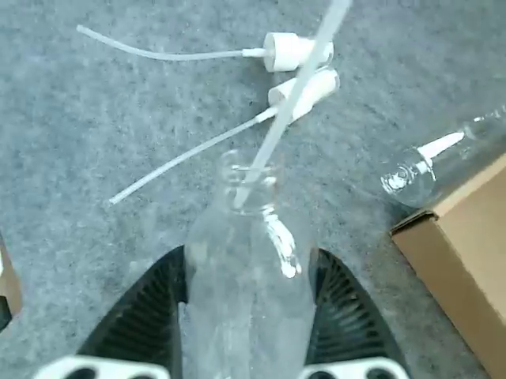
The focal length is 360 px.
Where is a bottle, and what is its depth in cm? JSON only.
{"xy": [266, 333], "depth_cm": 12.5}
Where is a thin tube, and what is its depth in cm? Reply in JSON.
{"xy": [269, 114], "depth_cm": 21.5}
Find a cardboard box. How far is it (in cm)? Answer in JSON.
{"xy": [452, 258], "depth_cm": 16.4}
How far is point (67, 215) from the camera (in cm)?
17.7
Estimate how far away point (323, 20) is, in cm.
25.1
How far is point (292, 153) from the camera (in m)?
0.210
